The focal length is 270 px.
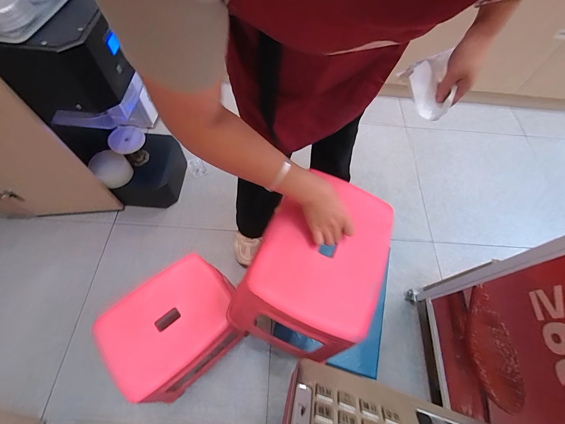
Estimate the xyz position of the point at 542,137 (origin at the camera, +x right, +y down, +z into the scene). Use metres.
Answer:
(1.433, -0.412, 1.466)

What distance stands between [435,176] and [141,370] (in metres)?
1.298

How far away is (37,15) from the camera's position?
505mm

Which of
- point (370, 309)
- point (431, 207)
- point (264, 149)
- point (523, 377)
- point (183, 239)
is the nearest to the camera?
point (264, 149)

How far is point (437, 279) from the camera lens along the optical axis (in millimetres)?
955

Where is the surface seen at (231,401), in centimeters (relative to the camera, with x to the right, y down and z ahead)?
(-14.5, 54.2, 75.9)

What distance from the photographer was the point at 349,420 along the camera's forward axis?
23.5 centimetres

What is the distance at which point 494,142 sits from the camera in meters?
1.423

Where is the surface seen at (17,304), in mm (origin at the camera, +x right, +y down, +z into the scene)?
(-867, 304, 871)

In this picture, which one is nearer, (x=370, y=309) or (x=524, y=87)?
(x=370, y=309)

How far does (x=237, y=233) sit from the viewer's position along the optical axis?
3.123 ft

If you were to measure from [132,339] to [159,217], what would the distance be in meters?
0.526

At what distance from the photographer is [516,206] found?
1.221 m

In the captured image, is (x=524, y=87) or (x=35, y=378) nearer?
(x=35, y=378)

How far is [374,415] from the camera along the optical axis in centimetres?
24.7

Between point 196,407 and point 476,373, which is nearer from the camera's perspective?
point 476,373

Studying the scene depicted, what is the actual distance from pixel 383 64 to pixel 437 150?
983 mm

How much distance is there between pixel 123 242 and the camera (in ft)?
3.163

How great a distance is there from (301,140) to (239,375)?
2.289 ft

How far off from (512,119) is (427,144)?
2.026 ft

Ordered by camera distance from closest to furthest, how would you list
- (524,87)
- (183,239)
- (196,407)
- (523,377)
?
(523,377) → (196,407) → (183,239) → (524,87)

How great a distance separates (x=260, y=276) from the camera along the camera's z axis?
0.422 meters

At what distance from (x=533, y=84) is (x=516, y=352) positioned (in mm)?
1802
